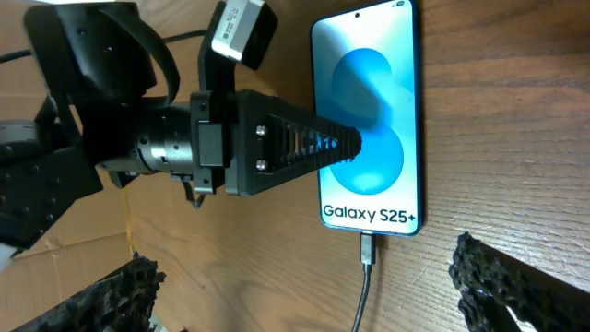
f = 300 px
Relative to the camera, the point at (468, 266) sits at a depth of 8.5 centimetres.
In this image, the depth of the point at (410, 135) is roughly 19.3 centimetres.
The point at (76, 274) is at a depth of 78.0 centimetres.
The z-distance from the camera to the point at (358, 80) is 21.6 centimetres.
